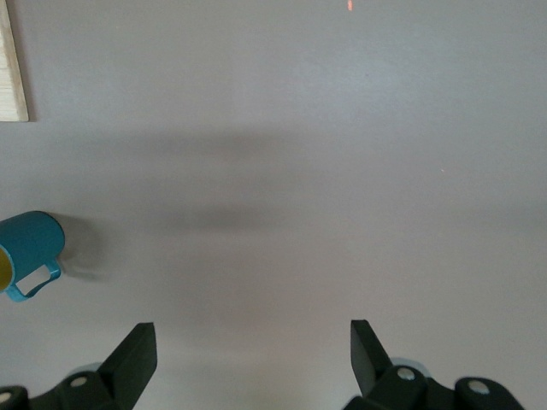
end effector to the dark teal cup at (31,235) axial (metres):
0.27
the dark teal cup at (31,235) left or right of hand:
left
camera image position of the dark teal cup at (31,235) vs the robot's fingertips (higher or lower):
higher
